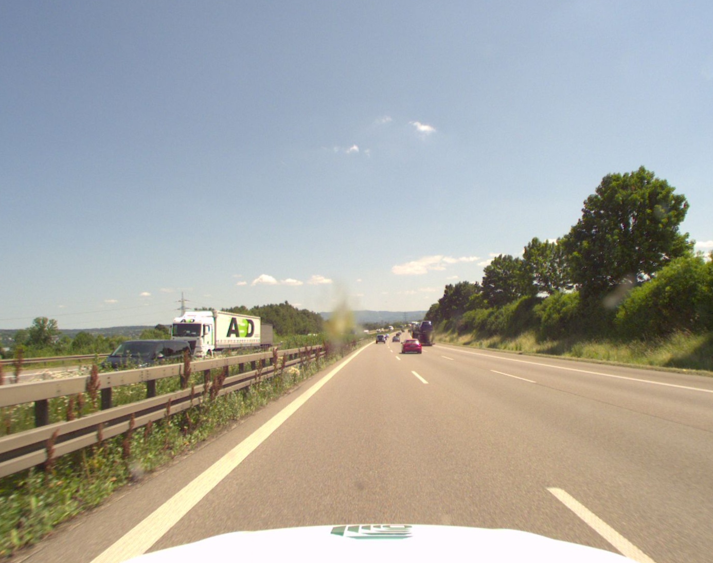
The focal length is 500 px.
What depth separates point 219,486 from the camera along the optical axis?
5067 millimetres

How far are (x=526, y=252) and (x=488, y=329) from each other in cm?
1576

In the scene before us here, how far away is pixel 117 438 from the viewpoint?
605 centimetres

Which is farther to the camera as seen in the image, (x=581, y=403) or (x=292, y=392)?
(x=292, y=392)

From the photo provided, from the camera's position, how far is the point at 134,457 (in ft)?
18.8

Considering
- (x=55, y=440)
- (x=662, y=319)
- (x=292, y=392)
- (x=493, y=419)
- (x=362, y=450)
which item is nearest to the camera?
(x=55, y=440)

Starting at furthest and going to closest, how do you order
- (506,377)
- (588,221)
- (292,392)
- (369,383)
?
(588,221) > (506,377) > (369,383) > (292,392)

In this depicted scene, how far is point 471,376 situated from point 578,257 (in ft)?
90.8

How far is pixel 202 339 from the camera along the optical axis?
124 ft

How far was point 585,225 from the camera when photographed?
44.6 m

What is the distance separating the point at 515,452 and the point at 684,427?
12.3 feet

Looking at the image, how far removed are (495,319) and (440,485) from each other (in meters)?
74.8

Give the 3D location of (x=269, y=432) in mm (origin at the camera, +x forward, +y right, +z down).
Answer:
(8101, -1437, 2498)

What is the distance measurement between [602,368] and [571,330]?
24.0 metres

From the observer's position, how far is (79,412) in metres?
5.42

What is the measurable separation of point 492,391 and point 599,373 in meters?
8.77

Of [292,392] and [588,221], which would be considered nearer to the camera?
[292,392]

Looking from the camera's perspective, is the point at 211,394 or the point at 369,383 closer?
the point at 211,394

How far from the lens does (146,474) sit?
5483 millimetres

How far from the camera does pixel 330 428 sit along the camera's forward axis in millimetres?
8382

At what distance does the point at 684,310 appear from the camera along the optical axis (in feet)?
101

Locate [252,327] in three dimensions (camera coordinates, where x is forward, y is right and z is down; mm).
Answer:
(49028, -10247, 4637)

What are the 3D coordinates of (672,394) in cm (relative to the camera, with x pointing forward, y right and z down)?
(1273, 830, 295)
